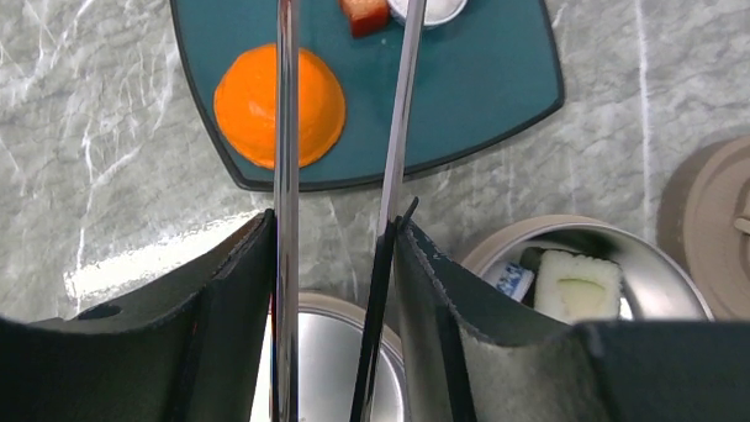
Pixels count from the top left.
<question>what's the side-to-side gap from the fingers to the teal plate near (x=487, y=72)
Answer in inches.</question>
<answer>right: 2.9 in</answer>
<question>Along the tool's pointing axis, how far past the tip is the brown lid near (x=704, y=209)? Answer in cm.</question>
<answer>6.0 cm</answer>
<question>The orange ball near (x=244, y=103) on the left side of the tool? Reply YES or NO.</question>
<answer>YES</answer>
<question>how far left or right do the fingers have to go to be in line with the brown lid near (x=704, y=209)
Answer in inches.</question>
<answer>right: 7.3 in</answer>
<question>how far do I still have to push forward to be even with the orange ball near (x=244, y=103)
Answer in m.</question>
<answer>0.076 m</answer>
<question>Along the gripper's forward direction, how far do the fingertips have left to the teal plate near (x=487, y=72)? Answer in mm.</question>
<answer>116 mm</answer>
